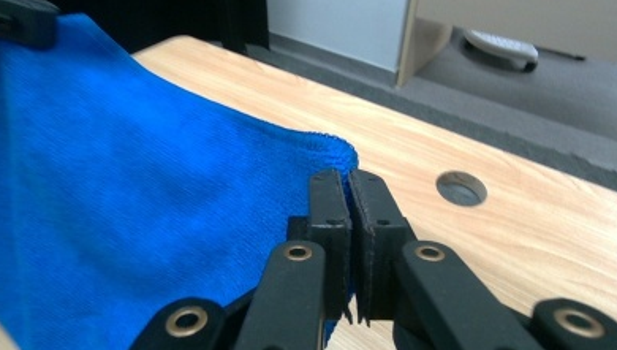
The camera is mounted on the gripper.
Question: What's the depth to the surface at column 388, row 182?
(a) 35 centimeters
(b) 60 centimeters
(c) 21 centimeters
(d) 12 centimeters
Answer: a

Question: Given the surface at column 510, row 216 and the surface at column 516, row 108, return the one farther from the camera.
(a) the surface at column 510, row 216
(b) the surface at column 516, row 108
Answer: b

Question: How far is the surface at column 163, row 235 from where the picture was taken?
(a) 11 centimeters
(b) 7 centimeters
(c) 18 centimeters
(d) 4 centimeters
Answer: c

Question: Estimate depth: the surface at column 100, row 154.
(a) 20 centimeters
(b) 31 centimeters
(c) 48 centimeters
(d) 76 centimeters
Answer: a

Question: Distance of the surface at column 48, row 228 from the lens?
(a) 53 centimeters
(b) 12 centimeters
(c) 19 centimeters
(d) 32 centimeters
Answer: c

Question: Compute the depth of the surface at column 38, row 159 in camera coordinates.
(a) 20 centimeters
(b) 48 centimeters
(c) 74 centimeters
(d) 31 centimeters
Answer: a

